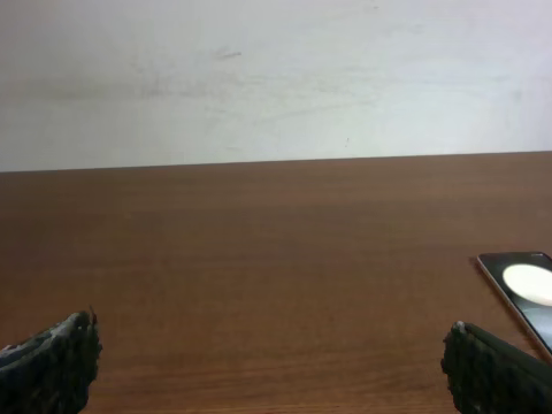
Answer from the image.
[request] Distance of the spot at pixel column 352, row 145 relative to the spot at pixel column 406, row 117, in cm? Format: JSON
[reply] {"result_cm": 9.5}
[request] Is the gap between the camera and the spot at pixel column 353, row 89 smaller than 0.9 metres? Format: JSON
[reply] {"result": true}
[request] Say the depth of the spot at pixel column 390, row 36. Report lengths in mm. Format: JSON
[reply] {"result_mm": 536}
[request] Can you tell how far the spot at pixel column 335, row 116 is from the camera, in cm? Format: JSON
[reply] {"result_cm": 59.3}
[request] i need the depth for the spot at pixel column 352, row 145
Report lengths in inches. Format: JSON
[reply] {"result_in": 24.3}
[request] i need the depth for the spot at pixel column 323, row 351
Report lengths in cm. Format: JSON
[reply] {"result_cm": 29.6}
